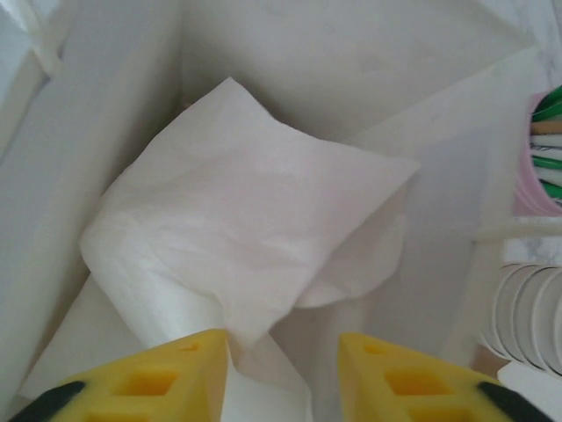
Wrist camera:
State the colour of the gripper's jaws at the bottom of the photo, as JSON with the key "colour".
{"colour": "yellow"}
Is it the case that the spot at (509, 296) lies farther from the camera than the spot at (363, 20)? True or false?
True.
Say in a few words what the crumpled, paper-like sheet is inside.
A white bag or box-like container
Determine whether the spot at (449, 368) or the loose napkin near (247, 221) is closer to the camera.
The spot at (449, 368).
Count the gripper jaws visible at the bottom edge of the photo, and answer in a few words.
Two jaws
